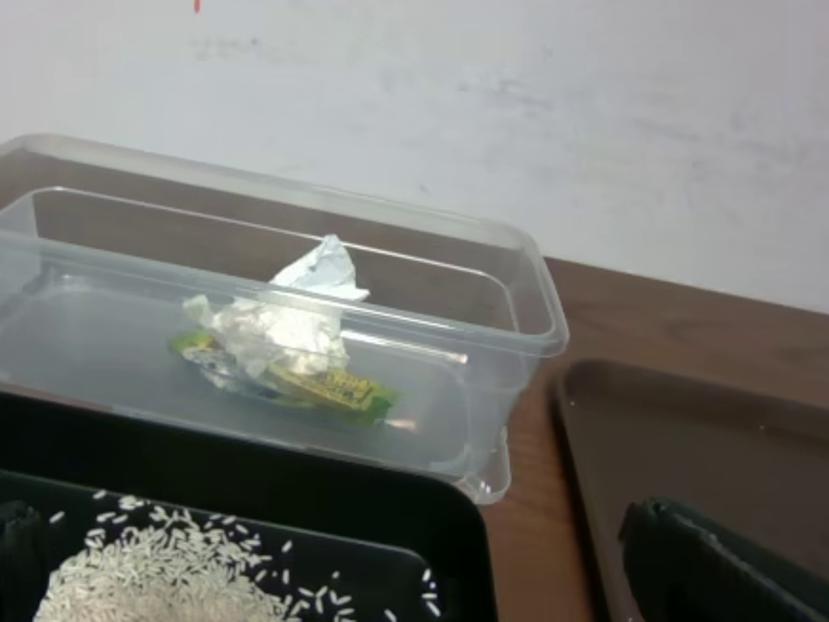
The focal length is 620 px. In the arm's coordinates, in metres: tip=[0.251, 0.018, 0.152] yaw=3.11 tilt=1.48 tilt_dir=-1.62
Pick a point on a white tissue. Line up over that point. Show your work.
White tissue: at (265, 331)
Going straight down, the gripper lands: below the picture
Error right in the picture: about -0.015 m
Error up in the picture: about 0.174 m
Picture right, in the arm's axes = (cos(yaw), sin(yaw)) = (cos(3.11), sin(3.11)) = (-1.000, 0.032)
Picture up, in the arm's axes = (-sin(yaw), cos(yaw)) = (-0.032, -1.000)
Move = error right * picture right + error up * picture up = -0.015 * (-1.000, 0.032) + 0.174 * (-0.032, -1.000) = (0.009, -0.174) m
Goal = tip + move = (0.251, 0.018) + (0.009, -0.174) = (0.260, -0.156) m
Distance to move = sqrt(0.009^2 + (-0.174)^2) = 0.174 m
Already lined up (within 0.02 m)? 0.174 >= 0.02, so no
